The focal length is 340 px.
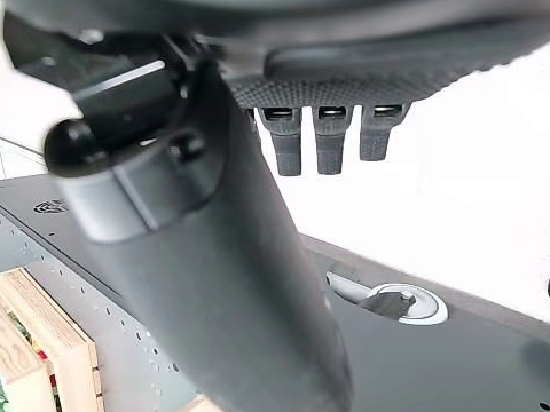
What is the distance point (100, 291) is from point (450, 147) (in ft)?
1.968

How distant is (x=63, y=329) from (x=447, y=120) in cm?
77.0

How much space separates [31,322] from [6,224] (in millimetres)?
323

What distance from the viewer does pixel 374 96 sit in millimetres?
87

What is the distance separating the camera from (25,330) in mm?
657

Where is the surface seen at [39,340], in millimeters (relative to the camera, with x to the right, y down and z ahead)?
(-424, 242, 636)

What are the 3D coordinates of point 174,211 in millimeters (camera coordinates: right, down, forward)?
(-15, 1, 53)

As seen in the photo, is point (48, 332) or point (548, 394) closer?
point (548, 394)

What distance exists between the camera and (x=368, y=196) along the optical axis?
63.1 centimetres

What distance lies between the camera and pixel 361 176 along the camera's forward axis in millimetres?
631

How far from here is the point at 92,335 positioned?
621 mm

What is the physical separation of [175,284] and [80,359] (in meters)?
0.692

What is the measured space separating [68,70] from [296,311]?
56mm

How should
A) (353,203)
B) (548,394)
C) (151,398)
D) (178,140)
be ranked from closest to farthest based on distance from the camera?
(178,140) → (548,394) → (151,398) → (353,203)

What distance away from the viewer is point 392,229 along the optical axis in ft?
2.018

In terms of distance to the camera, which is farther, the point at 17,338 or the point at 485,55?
the point at 17,338

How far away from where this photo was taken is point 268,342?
66 mm

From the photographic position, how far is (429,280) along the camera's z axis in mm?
596

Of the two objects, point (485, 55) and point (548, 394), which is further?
point (548, 394)

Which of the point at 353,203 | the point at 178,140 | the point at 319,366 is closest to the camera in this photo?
the point at 178,140

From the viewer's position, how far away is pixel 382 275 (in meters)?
0.644

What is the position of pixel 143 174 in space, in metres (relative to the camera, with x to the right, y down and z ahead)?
(-0.019, -0.005, 0.050)

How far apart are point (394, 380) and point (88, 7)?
47.2 centimetres
